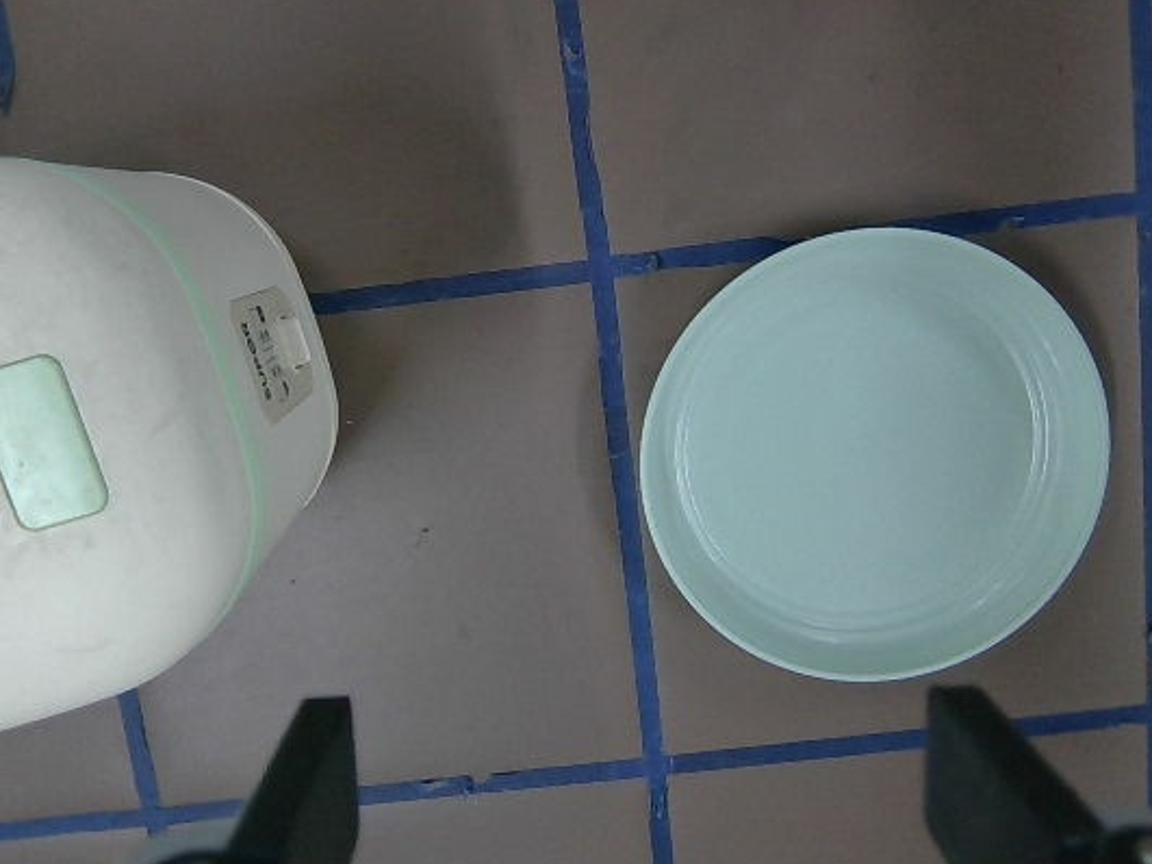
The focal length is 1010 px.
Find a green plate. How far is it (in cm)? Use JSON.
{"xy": [875, 439], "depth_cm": 45.3}
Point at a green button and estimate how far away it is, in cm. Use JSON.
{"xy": [27, 409], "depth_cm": 27.0}
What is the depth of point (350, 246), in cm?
44.9
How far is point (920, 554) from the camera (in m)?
0.46
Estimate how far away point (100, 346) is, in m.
0.27
